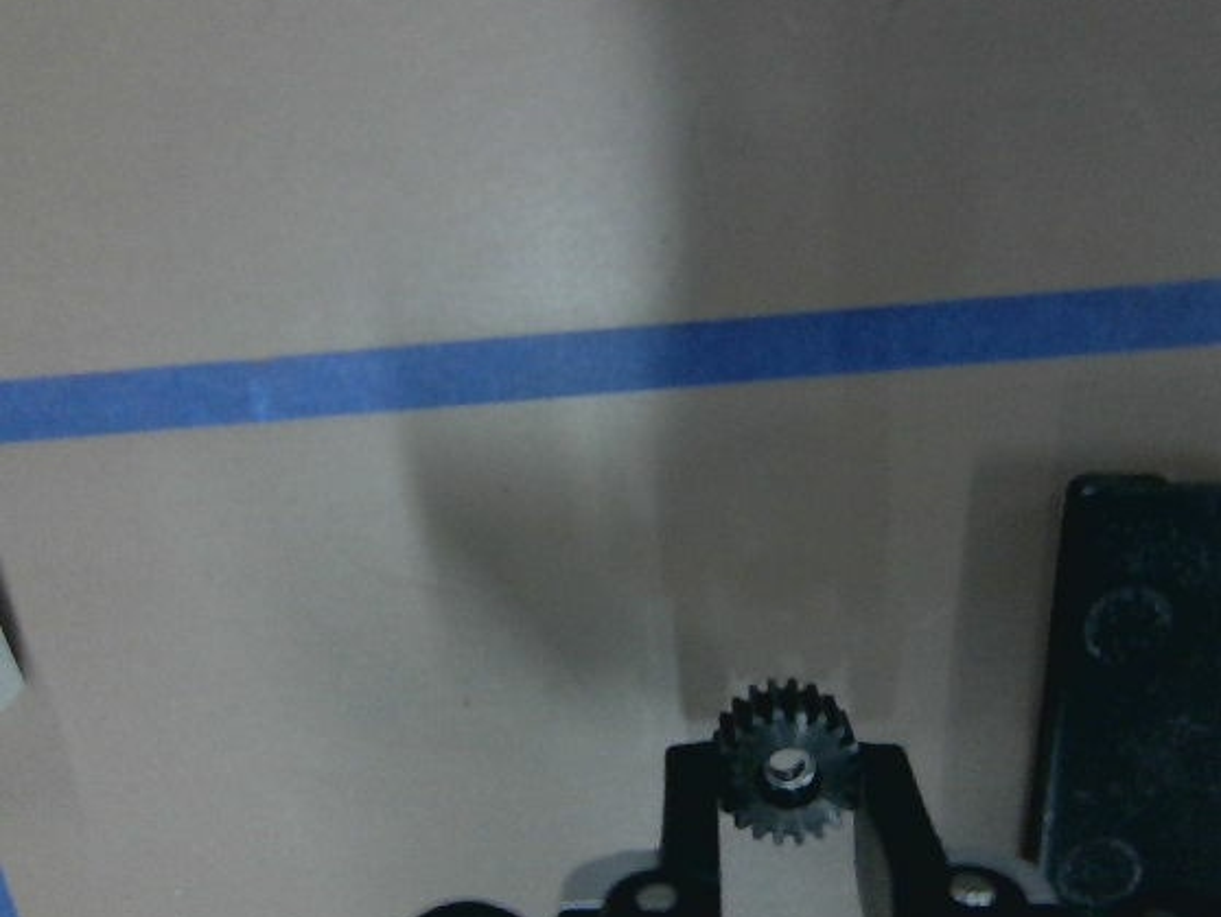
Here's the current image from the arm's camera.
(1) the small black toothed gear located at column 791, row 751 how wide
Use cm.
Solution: 2.0 cm
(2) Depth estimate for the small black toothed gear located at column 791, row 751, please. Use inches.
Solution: 6.0 in
